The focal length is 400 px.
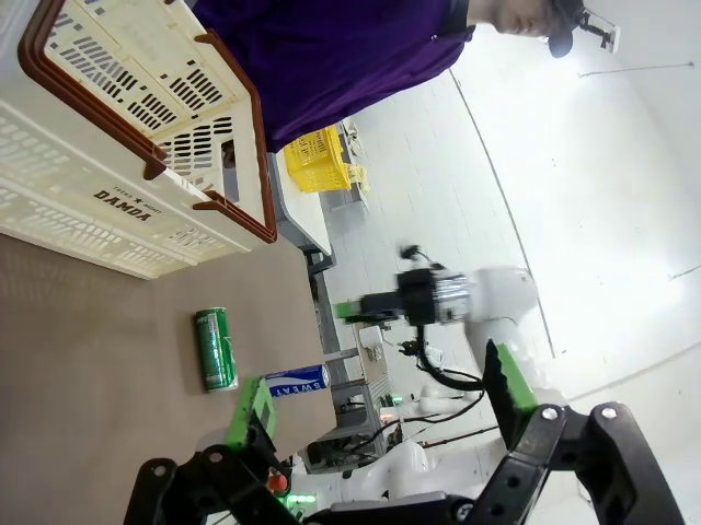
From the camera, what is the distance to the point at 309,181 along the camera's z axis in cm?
151.6

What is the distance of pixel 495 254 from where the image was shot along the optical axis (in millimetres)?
4184

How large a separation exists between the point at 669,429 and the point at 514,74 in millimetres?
4705

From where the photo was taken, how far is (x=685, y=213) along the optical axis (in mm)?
3433

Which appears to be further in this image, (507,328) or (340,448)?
(340,448)

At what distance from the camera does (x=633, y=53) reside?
12.045 ft

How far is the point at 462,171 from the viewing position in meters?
4.363

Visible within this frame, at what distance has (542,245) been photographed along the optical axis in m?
4.018

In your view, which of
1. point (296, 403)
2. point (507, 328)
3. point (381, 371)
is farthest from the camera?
point (381, 371)

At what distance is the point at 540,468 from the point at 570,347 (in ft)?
14.770

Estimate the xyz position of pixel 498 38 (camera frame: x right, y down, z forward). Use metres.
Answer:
(1.931, -2.999, 4.321)

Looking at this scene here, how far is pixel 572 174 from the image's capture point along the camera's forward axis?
3955 mm

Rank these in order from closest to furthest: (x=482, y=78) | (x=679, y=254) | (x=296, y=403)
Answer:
1. (x=296, y=403)
2. (x=679, y=254)
3. (x=482, y=78)

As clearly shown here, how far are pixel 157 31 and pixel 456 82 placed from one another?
189.44 inches

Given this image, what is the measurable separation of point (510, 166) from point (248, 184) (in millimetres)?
4308

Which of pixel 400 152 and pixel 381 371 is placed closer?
pixel 381 371

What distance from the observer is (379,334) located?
2.837 m

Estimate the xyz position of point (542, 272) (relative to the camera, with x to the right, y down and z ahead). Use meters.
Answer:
(2.097, 0.046, 3.997)

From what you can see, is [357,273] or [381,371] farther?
[357,273]

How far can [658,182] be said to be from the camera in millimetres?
3571

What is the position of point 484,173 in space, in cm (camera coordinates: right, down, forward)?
(153.1, -109.1, 427.9)

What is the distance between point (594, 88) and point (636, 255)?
2.101 metres

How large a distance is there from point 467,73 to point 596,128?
5.698 ft
